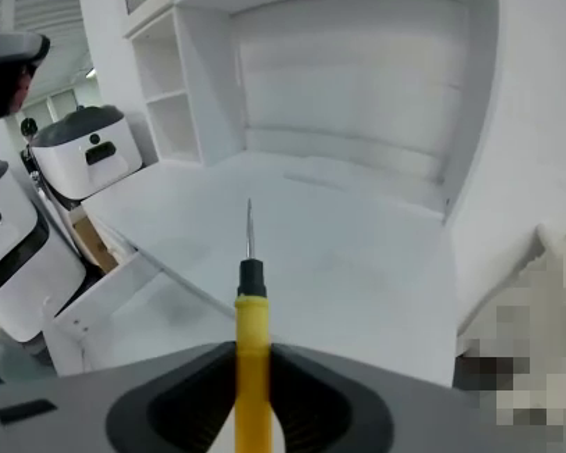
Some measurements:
From the viewpoint of this photo, the screwdriver near [253, 363] is 10 centimetres away.
Weighing point [178, 216] against point [388, 316] for camera distance, the nearer is point [388, 316].
Checking point [271, 103] against point [281, 182], the one with less depth is point [281, 182].
Between point [331, 77] and point [143, 132], the one that lies farther from the camera is point [143, 132].
Seen from the camera, point [340, 245] lies at a depth of 36 centimetres.
Going straight from the screwdriver near [253, 363] to point [143, 132] covers 149 centimetres.
